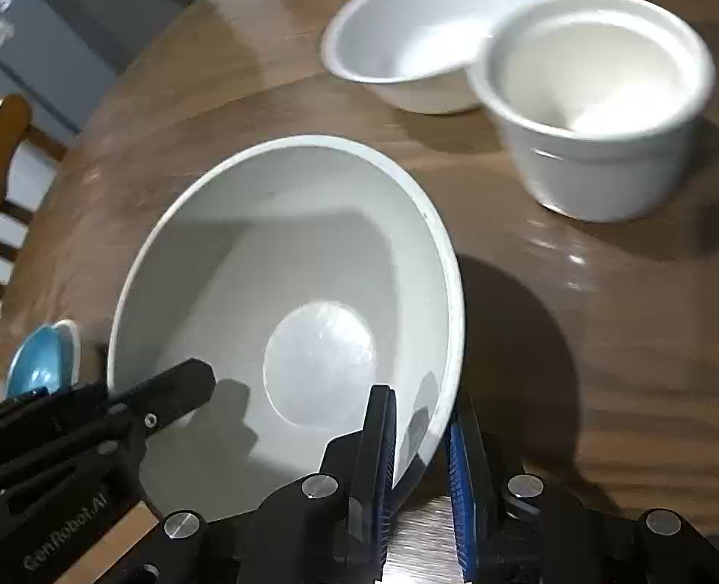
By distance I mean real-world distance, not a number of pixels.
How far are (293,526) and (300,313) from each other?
0.127 meters

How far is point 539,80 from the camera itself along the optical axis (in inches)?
6.22

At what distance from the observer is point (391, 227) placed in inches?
5.98

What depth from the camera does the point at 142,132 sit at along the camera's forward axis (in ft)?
1.314

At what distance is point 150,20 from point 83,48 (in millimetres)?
249

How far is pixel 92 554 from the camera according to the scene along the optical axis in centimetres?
22.0

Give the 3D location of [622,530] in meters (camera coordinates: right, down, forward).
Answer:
(0.047, 0.045, 0.065)

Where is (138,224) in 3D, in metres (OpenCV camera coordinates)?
(-0.175, -0.051, 0.324)

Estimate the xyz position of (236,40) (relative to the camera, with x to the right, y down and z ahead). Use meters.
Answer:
(-0.129, -0.246, 0.391)

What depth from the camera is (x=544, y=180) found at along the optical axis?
147mm

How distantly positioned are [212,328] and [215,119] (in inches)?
8.47

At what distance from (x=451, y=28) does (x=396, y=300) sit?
7.04 inches

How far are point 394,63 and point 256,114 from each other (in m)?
0.113

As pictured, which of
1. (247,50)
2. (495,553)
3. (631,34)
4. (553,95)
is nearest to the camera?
(495,553)

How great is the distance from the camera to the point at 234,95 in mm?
336

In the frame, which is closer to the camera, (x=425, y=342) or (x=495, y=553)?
(x=495, y=553)

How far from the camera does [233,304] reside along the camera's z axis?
19.1 cm

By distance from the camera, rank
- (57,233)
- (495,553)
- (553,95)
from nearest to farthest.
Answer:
(495,553) < (553,95) < (57,233)

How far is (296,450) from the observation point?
17.1cm

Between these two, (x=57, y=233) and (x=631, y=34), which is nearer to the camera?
(x=631, y=34)

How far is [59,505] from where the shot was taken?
85mm

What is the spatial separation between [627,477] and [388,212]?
0.121m

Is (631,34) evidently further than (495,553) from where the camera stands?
Yes
